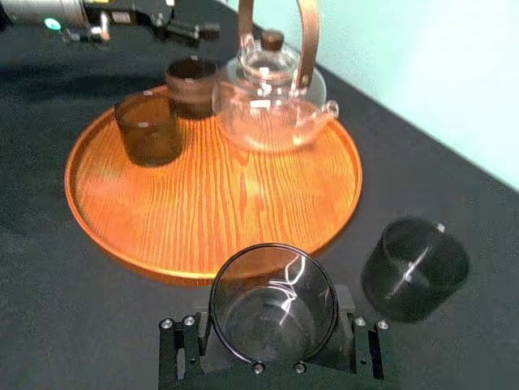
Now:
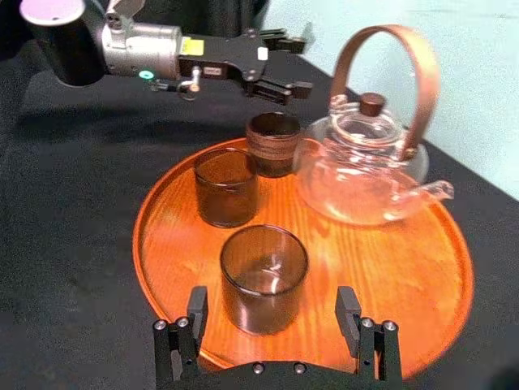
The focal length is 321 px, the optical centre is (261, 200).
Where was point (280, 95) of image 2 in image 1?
[190, 39]
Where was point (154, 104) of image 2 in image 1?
[73, 60]
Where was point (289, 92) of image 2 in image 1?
[198, 35]
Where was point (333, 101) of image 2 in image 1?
[241, 42]
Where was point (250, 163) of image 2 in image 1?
[169, 106]
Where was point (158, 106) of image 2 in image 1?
[77, 62]
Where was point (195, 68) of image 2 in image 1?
[103, 15]
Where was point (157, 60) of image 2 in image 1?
[61, 7]
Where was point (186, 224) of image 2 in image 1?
[117, 169]
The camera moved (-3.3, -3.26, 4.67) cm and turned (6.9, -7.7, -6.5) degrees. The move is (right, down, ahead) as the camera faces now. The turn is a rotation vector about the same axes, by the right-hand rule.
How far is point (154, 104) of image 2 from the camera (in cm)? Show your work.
In image 1: (73, 60)
Lens distortion: small
With the camera's turn undone = (73, 60) rotated by (-6.9, 7.7, 6.5) degrees = (147, 95)
Parallax in y = 95 - 104 = -9 px, too small to triangulate
Depth by eye ~ 57.0 cm
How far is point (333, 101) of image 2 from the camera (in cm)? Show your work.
In image 1: (241, 42)
Lens distortion: small
With the camera's turn undone = (241, 42) rotated by (-6.9, 7.7, 6.5) degrees = (299, 88)
Parallax in x = 299 - 333 = -34 px
Pixels from centre = 299 - 261 = 38 px
Depth = (focal length * move right - pixels from centre * move ahead) / parallax = (321 * (-3.3) - 38 * 4.67) / (-34) = (-1059.3 - 177.46) / (-34) = -1236.76 / (-34) = 36.4 cm
